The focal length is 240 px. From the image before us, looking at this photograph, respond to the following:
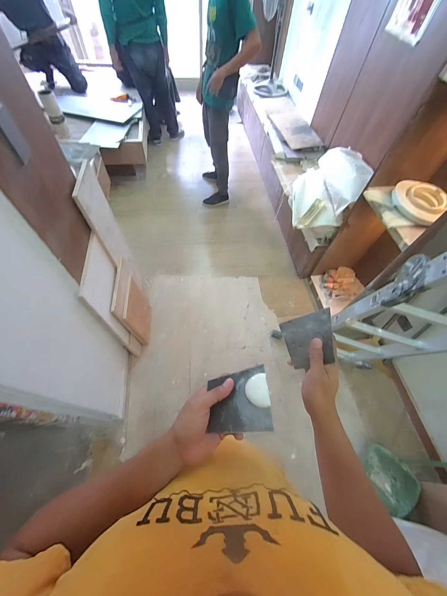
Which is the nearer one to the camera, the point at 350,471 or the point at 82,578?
the point at 82,578

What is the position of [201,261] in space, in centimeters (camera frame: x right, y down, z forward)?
(-17.8, -30.3, 196.4)

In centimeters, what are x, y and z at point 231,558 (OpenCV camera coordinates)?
(0.8, 23.5, 21.6)

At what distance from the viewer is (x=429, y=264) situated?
21.23 inches

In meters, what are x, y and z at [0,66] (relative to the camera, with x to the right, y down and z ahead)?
(-0.578, -0.598, 0.619)

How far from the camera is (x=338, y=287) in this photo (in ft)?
5.947

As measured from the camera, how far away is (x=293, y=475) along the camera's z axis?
1252mm

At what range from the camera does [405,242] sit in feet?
3.429

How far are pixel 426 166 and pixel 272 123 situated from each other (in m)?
1.641

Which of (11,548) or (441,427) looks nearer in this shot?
(11,548)

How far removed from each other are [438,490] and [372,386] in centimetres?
54.6

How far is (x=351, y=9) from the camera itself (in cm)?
179.2

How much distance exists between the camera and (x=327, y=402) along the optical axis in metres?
0.396

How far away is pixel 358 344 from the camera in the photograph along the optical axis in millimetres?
1272

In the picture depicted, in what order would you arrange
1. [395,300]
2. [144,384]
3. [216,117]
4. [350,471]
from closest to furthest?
1. [350,471]
2. [395,300]
3. [144,384]
4. [216,117]

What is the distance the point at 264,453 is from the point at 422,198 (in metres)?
1.558

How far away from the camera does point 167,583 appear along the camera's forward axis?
0.192m

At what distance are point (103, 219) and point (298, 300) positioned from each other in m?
1.400

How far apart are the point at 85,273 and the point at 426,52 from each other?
2111mm

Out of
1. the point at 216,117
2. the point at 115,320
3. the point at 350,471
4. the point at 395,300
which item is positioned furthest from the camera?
the point at 216,117

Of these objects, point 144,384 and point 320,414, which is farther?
point 144,384

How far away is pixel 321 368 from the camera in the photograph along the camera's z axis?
409 millimetres

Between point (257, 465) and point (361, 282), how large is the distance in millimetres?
1722
